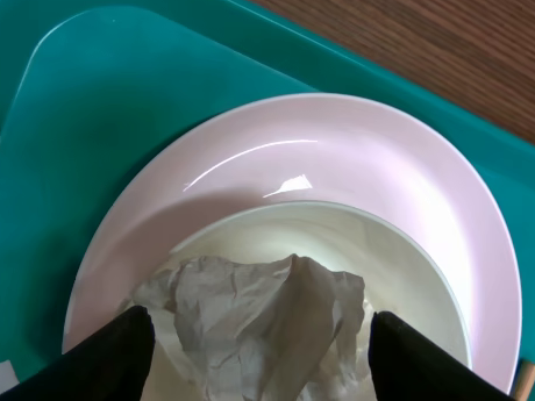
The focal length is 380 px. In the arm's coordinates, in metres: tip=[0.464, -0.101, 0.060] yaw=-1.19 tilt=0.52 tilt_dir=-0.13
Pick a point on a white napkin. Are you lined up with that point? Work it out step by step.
White napkin: pixel (257, 323)
Where the gripper would land: (258, 326)
Error right in the picture ≈ -0.001 m
Error up in the picture ≈ 0.001 m
Picture right, in the arm's axes = (cos(yaw), sin(yaw)) = (cos(-1.19), sin(-1.19)) = (0.372, -0.928)
Picture up, in the arm's axes = (-sin(yaw), cos(yaw)) = (0.928, 0.372)
Move = error right × picture right + error up × picture up = -0.001 × (0.372, -0.928) + 0.001 × (0.928, 0.372) = (0.001, 0.001) m
New position = tip + move = (0.464, -0.101) + (0.001, 0.001) = (0.465, -0.100) m
Distance to move = √(0.001² + 0.001²) = 0.001 m
Lined up (within 0.02 m)? 0.001 < 0.02, so yes
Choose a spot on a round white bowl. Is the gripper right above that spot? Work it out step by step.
Round white bowl: pixel (327, 231)
Where the gripper would land: (258, 326)
Error right in the picture ≈ 0.041 m
Error up in the picture ≈ 0.018 m
Picture right, in the arm's axes = (cos(yaw), sin(yaw)) = (cos(-1.19), sin(-1.19)) = (0.372, -0.928)
Picture up, in the arm's axes = (-sin(yaw), cos(yaw)) = (0.928, 0.372)
Move = error right × picture right + error up × picture up = 0.041 × (0.372, -0.928) + 0.018 × (0.928, 0.372) = (0.032, -0.031) m
New position = tip + move = (0.464, -0.101) + (0.032, -0.031) = (0.496, -0.132) m
Distance to move = √(0.032² + (-0.031)²) = 0.045 m
Lined up (within 0.02 m)? 0.045 ≥ 0.02, so no
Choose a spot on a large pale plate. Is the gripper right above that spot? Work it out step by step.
Large pale plate: pixel (320, 145)
Where the gripper would land: (258, 326)
Error right in the picture ≈ 0.036 m
Error up in the picture ≈ 0.052 m
Picture right, in the arm's axes = (cos(yaw), sin(yaw)) = (cos(-1.19), sin(-1.19)) = (0.372, -0.928)
Picture up, in the arm's axes = (-sin(yaw), cos(yaw)) = (0.928, 0.372)
Move = error right × picture right + error up × picture up = 0.036 × (0.372, -0.928) + 0.052 × (0.928, 0.372) = (0.062, -0.014) m
New position = tip + move = (0.464, -0.101) + (0.062, -0.014) = (0.526, -0.115) m
Distance to move = √(0.062² + (-0.014)²) = 0.064 m
Lined up (within 0.02 m)? 0.064 ≥ 0.02, so no
